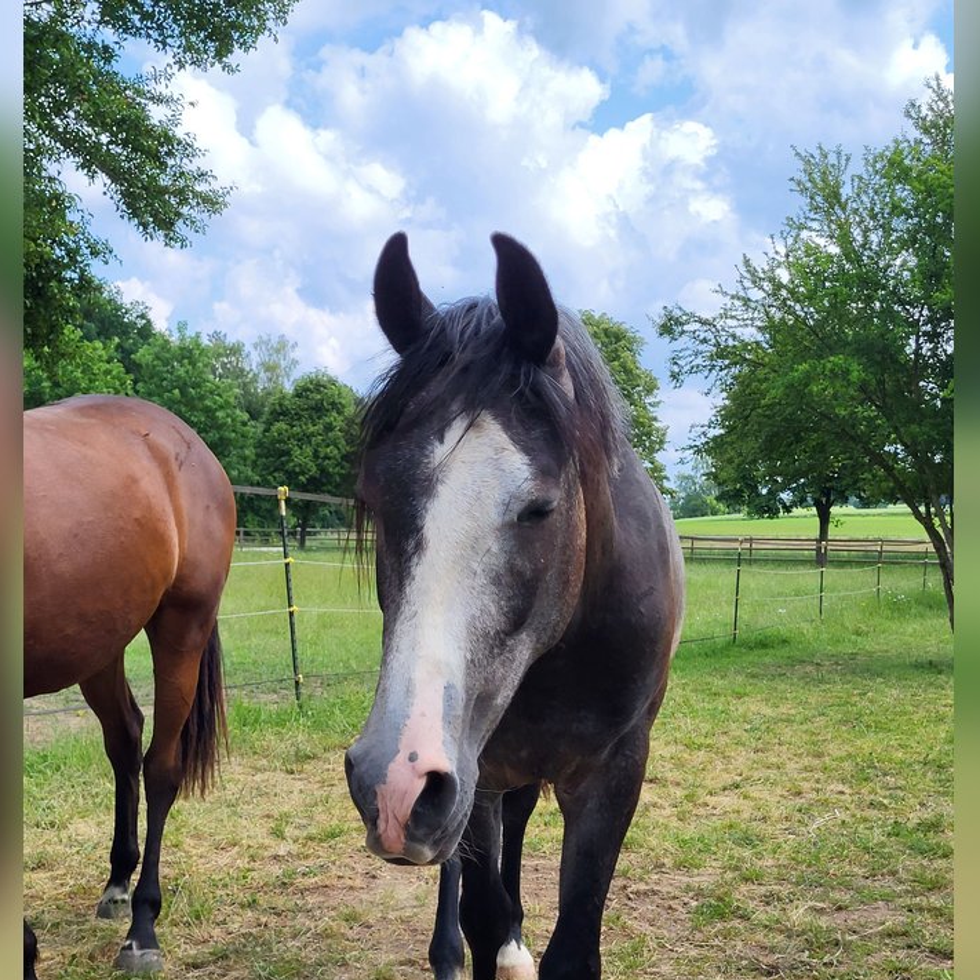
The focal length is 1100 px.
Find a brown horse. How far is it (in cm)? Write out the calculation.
Pixel: (113, 590)
Opposite edges: (123, 397), (133, 968)
Apparent span = √((133 - 123)² + (968 - 397)²) = 571 px
True span ≈ 150.0 cm
Depth = focal length × true span / apparent span = 1100 × 150.0 / 571 = 289.0 cm
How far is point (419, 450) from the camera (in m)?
1.626
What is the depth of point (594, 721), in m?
2.000
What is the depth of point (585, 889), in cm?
200.4
